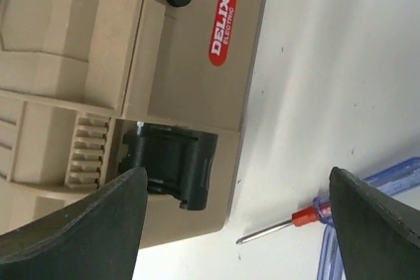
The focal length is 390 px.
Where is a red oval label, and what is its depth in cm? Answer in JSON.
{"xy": [222, 23], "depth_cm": 34.4}
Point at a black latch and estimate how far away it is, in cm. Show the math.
Location: (171, 164)
Edge pixels: (123, 158), (210, 173)
Span in pixels = √((210 − 123)² + (173 − 158)²) = 88 px
Actual span ≈ 6.2 cm
Depth = focal length × actual span ÷ span in pixels = 390 × 6.2 ÷ 88 = 27.5 cm
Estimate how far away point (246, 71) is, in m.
0.385
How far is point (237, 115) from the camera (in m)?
0.384
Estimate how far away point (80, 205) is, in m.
0.102
